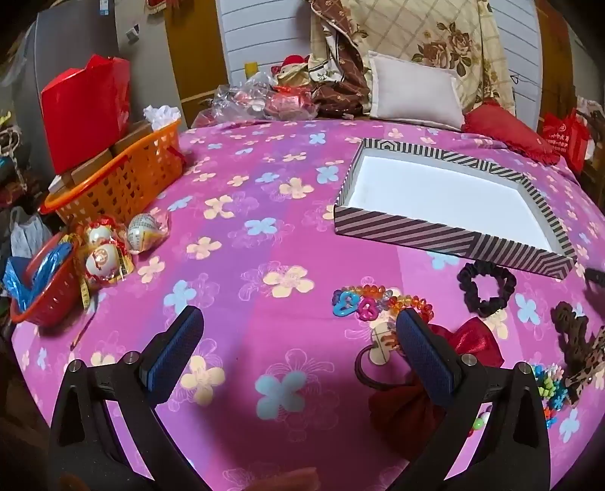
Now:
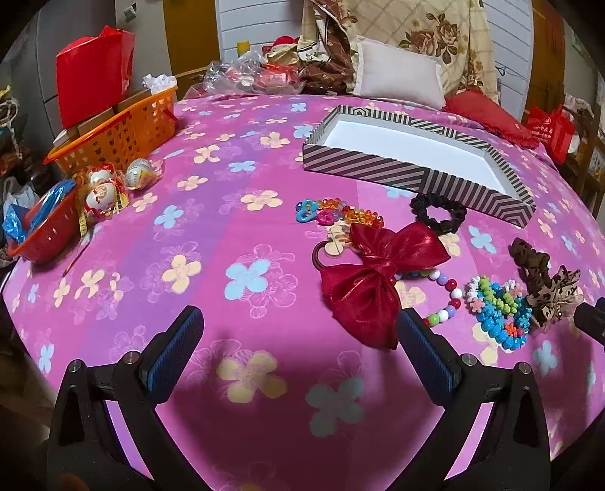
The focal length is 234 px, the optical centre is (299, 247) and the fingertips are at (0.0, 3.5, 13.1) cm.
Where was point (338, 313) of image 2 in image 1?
[386, 436]
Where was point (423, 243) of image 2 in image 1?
[479, 347]
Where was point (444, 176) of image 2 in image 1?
[495, 240]
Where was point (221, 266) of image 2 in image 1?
[249, 377]
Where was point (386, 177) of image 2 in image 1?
[431, 243]
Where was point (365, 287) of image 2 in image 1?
[416, 411]
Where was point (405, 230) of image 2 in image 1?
[461, 332]
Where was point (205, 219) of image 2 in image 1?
[223, 308]
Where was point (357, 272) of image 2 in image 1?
[410, 397]
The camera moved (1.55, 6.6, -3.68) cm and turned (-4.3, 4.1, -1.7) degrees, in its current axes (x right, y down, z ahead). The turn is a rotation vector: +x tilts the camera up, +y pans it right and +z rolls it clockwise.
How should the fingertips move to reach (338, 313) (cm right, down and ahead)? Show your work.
Match in image 1: (386, 436)
Lens distortion: too large to triangulate
Depth ≈ 14.8 cm
Right of the camera ≈ 2.6 cm
Down from the camera ≈ 4.4 cm
Offset = (right, down, depth) − fingertips = (2.6, 4.4, 14.8) − (0.0, 3.5, 13.1) = (2.6, 0.9, 1.7) cm
Between the fingers? maybe
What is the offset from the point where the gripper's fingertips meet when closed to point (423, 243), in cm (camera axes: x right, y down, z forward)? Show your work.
Match in image 1: (479, 347)
Lens distortion: too large to triangulate
Depth ≈ 16.3 cm
Right of the camera ≈ 9.7 cm
Down from the camera ≈ -0.3 cm
Offset = (right, down, depth) − fingertips = (9.7, -0.3, 16.3) − (0.0, 3.5, 13.1) = (9.7, -3.8, 3.2) cm
Between the fingers? no
